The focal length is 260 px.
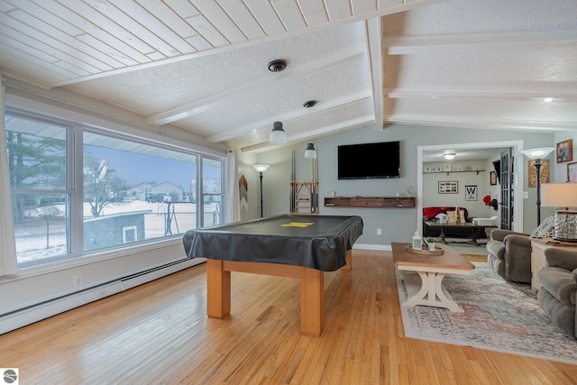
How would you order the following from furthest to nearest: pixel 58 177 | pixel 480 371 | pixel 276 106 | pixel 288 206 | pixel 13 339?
pixel 288 206 > pixel 276 106 > pixel 58 177 > pixel 13 339 > pixel 480 371

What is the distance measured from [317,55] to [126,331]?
3.12 metres

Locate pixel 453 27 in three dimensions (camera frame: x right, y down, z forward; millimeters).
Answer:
(1405, -1409, 2229)

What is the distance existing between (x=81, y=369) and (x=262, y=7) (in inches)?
100

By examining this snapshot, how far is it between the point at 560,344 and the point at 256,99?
12.6ft

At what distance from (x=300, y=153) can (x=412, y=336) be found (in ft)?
15.0

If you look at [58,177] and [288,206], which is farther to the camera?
[288,206]

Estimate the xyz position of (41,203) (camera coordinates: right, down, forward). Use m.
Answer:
(-2.44, 0.11, 2.59)

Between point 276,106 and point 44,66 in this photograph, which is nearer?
point 44,66

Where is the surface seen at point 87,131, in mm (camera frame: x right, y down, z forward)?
(-2277, -696, 2963)

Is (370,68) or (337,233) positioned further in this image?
(370,68)

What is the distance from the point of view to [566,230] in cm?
291

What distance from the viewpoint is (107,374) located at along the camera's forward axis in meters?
1.67

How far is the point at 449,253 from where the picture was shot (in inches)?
120

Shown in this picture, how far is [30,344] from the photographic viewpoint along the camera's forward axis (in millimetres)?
2018

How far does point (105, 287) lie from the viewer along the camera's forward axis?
2965 mm

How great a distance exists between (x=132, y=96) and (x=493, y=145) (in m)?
5.82

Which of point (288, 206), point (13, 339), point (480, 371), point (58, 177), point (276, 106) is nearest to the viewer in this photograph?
point (480, 371)

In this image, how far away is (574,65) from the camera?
2465mm

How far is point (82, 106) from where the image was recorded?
279 centimetres

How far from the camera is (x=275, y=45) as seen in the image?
2436 mm

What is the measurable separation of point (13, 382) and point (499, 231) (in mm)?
5404

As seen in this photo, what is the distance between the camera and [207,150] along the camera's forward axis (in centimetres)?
476
